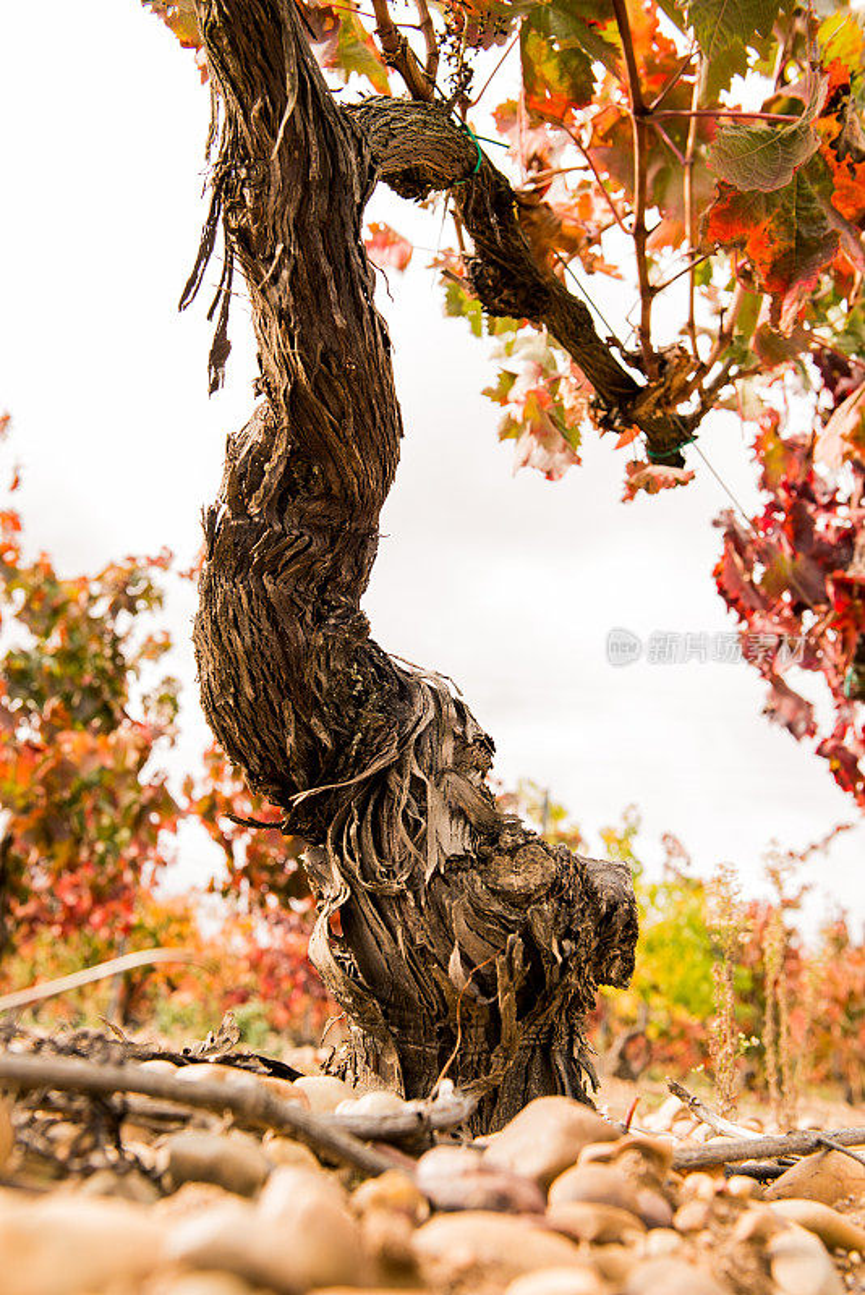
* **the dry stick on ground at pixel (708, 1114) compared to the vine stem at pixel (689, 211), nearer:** the dry stick on ground
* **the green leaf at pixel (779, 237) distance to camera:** 59 centimetres
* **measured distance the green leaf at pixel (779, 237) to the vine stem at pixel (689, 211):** 8 centimetres
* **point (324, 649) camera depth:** 55 centimetres
